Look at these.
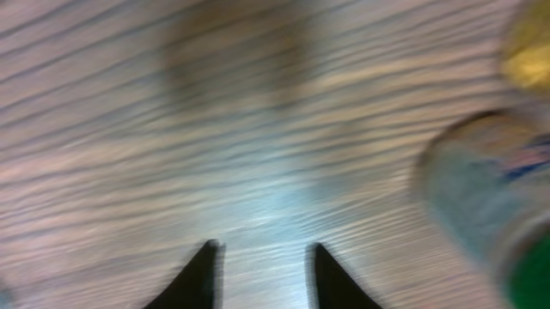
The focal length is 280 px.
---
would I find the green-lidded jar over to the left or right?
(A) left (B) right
B

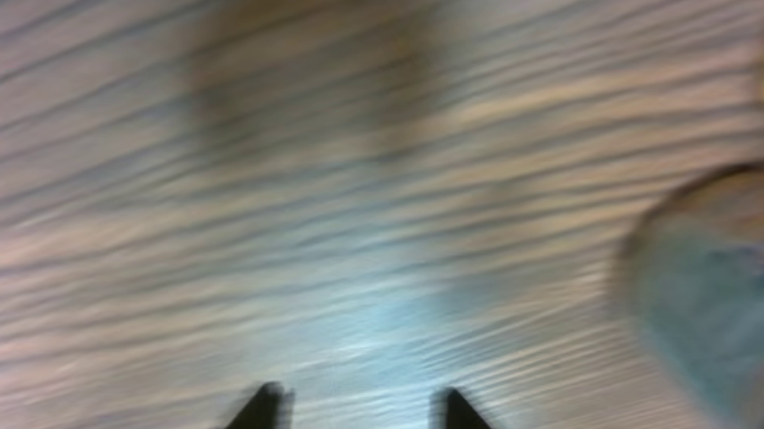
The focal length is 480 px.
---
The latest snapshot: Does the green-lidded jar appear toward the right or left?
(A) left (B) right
B

